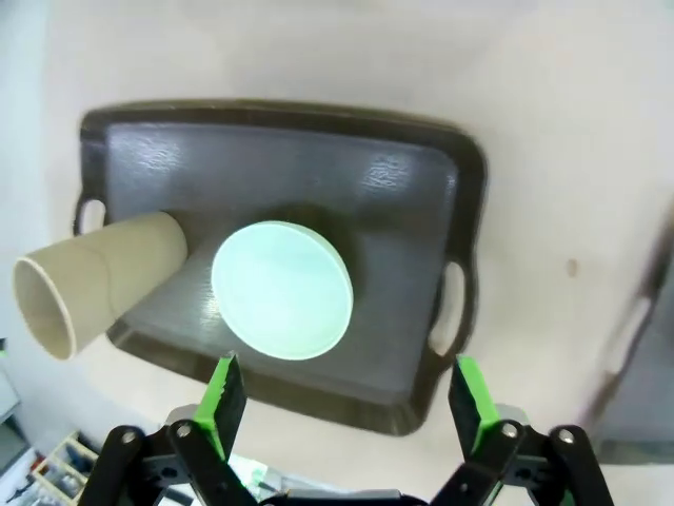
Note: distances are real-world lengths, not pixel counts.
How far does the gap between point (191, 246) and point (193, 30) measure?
20.6 cm

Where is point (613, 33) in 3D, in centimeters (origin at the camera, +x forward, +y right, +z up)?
(20.0, 20.6, 17.3)

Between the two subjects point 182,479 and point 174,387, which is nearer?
point 182,479

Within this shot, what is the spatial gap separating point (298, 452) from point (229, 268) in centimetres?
27.8

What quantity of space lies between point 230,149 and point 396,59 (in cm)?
15.6

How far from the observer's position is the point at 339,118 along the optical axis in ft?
0.86

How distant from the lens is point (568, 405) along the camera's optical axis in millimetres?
322

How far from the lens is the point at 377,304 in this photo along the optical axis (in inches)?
12.91

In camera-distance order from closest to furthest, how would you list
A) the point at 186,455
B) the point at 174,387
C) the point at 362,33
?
the point at 186,455, the point at 362,33, the point at 174,387

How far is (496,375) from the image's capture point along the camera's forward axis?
1.081 ft

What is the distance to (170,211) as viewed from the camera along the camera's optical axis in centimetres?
34.7

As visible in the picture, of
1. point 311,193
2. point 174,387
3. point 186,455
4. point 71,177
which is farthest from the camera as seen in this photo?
point 174,387

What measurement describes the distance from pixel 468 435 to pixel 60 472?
3406 millimetres

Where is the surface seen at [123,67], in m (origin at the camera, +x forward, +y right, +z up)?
(0.307, -0.220, 0.194)

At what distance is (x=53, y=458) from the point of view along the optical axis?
7.113ft

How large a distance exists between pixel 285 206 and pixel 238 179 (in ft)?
0.16

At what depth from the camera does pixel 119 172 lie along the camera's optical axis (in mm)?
348

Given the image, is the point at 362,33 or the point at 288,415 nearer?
the point at 362,33

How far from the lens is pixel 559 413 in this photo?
1.075 feet

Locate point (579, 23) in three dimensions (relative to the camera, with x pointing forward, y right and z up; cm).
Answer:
(20.6, 17.7, 17.7)

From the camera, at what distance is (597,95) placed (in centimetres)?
22.3

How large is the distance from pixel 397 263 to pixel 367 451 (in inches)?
9.47

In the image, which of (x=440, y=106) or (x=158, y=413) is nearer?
(x=440, y=106)
